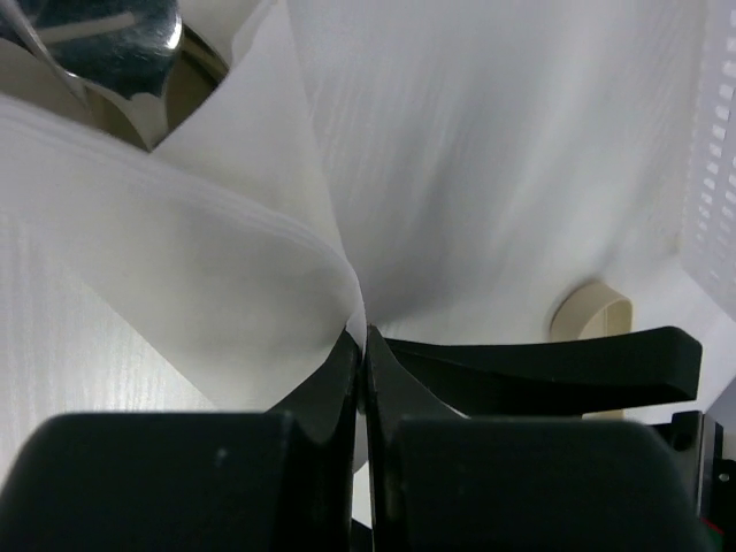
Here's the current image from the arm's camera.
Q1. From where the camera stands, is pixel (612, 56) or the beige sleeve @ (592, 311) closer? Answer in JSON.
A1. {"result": "pixel (612, 56)"}

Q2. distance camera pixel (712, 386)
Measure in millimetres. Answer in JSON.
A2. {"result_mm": 525}

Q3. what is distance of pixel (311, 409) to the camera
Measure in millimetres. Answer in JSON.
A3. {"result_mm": 80}

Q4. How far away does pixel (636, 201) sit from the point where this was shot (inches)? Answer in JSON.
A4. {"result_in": 9.5}

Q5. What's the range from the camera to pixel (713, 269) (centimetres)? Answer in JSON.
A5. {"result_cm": 25.9}

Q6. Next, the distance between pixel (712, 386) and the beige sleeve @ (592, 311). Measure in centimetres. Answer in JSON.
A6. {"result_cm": 40.4}

